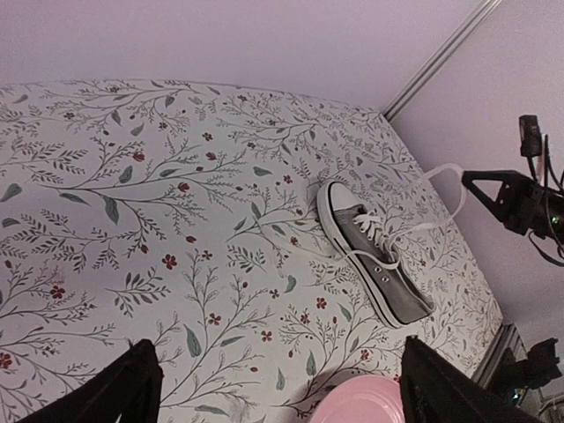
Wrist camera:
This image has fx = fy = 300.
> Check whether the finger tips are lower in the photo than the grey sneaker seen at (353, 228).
Yes.
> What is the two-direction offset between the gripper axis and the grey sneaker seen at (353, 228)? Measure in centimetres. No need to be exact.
Right by 11 cm, down by 12 cm.
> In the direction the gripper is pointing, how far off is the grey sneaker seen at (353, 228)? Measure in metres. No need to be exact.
0.31 m.
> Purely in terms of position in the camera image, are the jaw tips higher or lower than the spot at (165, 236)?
Lower.
